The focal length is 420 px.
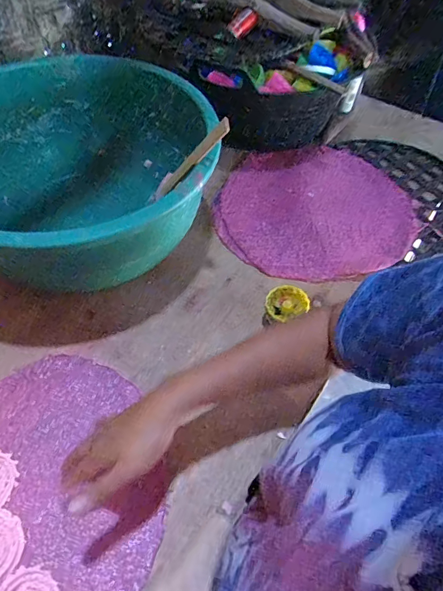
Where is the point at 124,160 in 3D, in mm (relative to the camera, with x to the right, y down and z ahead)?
(-186, -260, 798)

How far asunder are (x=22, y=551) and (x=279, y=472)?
307mm

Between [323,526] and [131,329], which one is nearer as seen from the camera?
[323,526]

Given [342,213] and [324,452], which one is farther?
[342,213]

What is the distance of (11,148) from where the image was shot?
73.6cm

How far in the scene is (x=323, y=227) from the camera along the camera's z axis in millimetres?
741

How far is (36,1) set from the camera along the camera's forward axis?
0.789m

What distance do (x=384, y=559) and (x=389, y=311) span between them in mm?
183

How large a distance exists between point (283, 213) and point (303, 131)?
250mm

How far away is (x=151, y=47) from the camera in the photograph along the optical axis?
91.5cm

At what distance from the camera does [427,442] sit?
0.831 ft

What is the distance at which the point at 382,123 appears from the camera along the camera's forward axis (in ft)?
3.311

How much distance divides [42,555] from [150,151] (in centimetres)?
64.8

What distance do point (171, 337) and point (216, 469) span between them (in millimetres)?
198

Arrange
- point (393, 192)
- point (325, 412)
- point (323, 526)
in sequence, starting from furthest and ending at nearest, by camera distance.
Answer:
point (393, 192), point (325, 412), point (323, 526)

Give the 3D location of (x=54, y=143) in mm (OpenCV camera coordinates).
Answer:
(-312, -285, 778)

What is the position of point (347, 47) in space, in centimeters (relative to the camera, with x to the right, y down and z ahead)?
(23.7, -46.6, 78.0)

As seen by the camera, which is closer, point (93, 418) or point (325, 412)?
point (325, 412)

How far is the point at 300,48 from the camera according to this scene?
802 mm

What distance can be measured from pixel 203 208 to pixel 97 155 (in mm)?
230

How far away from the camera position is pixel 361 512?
26.4 centimetres

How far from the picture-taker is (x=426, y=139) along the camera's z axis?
0.950m

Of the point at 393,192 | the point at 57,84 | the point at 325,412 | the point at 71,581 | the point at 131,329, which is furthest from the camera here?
the point at 393,192
